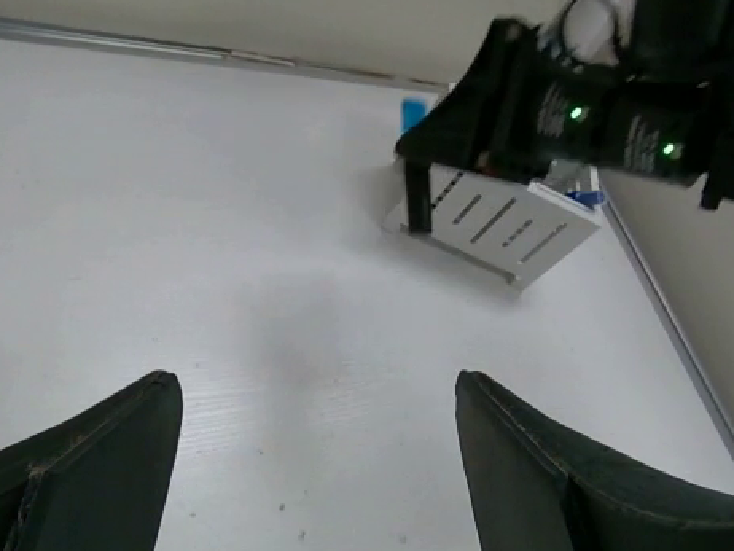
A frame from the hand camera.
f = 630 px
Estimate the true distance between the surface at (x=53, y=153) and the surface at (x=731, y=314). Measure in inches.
32.0 inches
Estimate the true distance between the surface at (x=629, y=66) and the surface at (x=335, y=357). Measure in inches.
13.4 inches
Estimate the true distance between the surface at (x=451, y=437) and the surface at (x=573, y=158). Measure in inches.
11.7 inches
